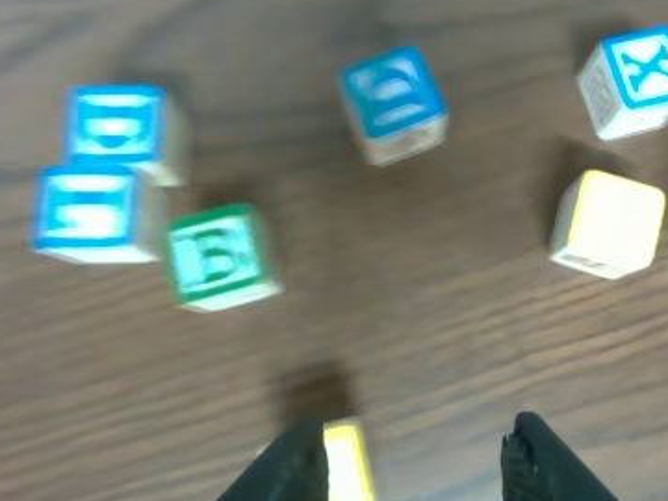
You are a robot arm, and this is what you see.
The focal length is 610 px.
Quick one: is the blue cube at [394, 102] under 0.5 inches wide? No
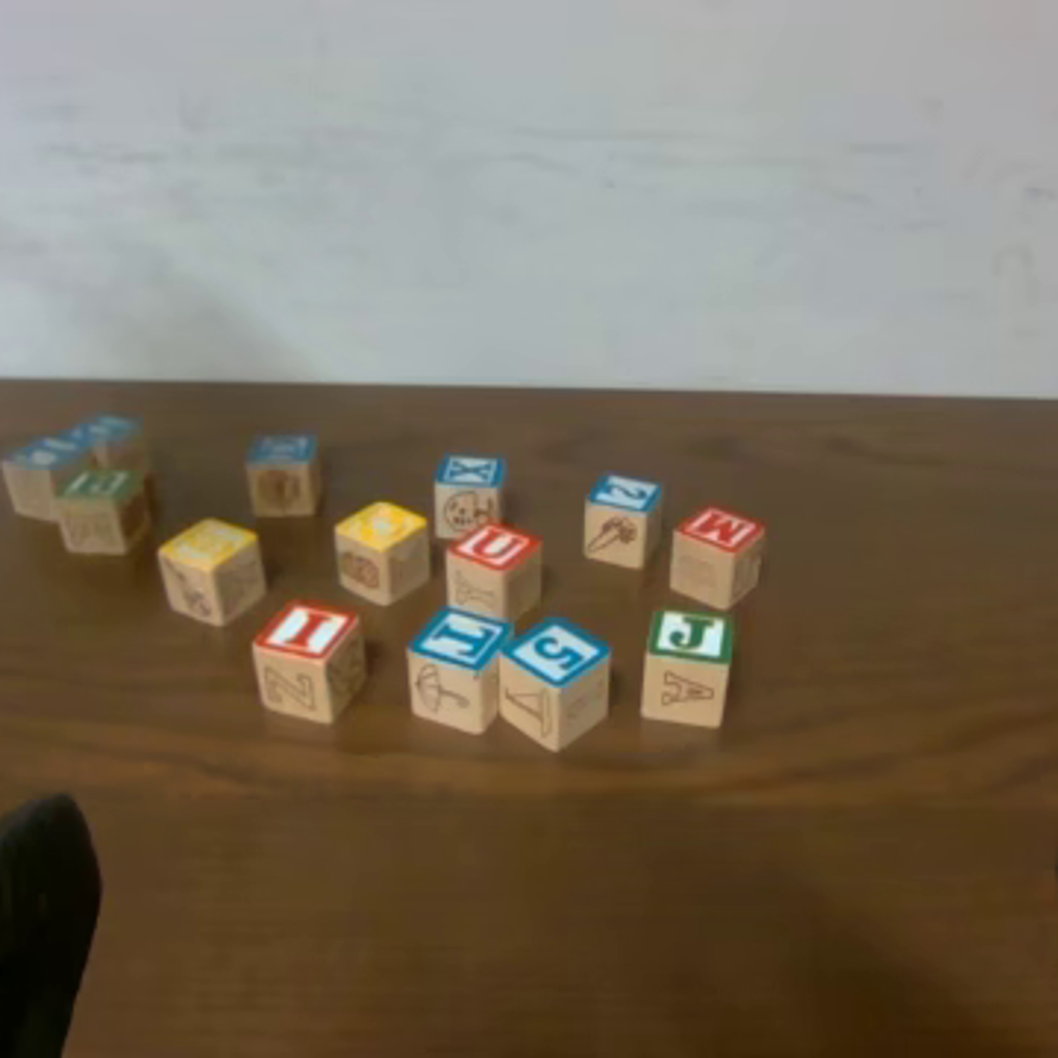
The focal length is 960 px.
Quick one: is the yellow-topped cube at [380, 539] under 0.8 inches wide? No
